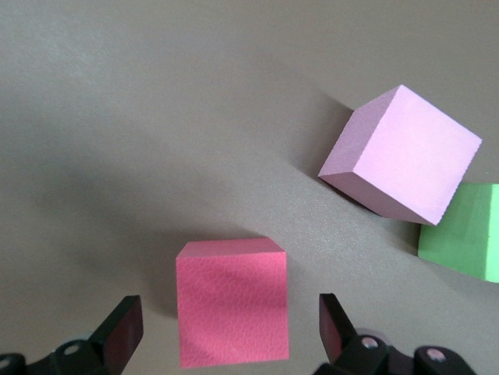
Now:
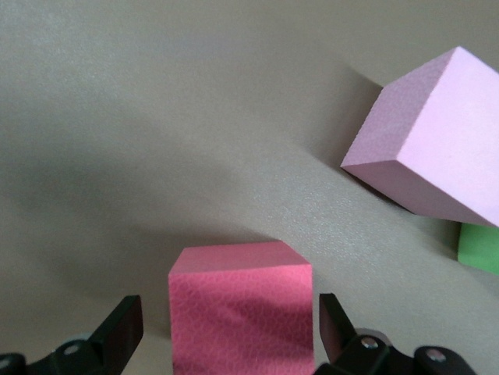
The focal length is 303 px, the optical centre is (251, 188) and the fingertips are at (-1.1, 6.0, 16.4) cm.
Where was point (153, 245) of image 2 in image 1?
[162, 239]
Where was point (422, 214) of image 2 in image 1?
[386, 216]
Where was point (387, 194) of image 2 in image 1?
[356, 199]
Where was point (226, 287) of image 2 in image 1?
[219, 268]
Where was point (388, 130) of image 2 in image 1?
[351, 148]
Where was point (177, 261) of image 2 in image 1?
[182, 250]
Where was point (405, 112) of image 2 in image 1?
[363, 134]
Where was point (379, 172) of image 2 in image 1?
[346, 181]
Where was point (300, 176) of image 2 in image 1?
[284, 184]
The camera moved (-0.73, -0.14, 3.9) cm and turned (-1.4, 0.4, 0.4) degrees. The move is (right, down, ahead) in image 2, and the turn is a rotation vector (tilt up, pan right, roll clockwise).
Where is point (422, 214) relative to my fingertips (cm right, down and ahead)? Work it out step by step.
Match in image 1: (386, 216)
Lens distortion: small
With the camera's turn undone = (386, 216) rotated by (1.4, -0.4, -0.4) degrees = (383, 208)
Disparity in x = 383 - 422 = -39 px
Pixels from centre = 383 - 251 = 132 px
Depth = (focal length · move right - pixels from centre · move ahead) / disparity = (303 · (-0.73) - 132 · 3.9) / (-39) = (-221.19 - 514.8) / (-39) = -735.99 / (-39) = 18.9 cm
Right of the camera = (x - centre x) · depth / focal length = (422 - 251) · 18.9 / 303 = 10.7 cm
Down from the camera = (y - centre y) · depth / focal length = (214 - 188) · 18.9 / 303 = 1.6 cm
Offset = (right, down, depth) - fingertips = (10.7, 1.6, 18.9) - (-1.1, 6.0, 16.4) = (11.8, -4.4, 2.5) cm
Between the fingers? no
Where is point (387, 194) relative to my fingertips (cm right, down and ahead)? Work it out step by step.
Match in image 1: (356, 199)
Lens distortion: small
With the camera's turn undone = (356, 199) rotated by (1.4, -0.4, -0.4) degrees = (354, 191)
Disparity in x = 354 - 387 = -33 px
Pixels from centre = 354 - 251 = 103 px
Depth = (focal length · move right - pixels from centre · move ahead) / disparity = (303 · (-0.73) - 103 · 3.9) / (-33) = (-221.19 - 401.7) / (-33) = -622.89 / (-33) = 18.9 cm
Right of the camera = (x - centre x) · depth / focal length = (387 - 251) · 18.9 / 303 = 8.5 cm
Down from the camera = (y - centre y) · depth / focal length = (194 - 188) · 18.9 / 303 = 0.4 cm
Offset = (right, down, depth) - fingertips = (8.5, 0.4, 18.9) - (-1.1, 6.0, 16.4) = (9.6, -5.6, 2.5) cm
Between the fingers? no
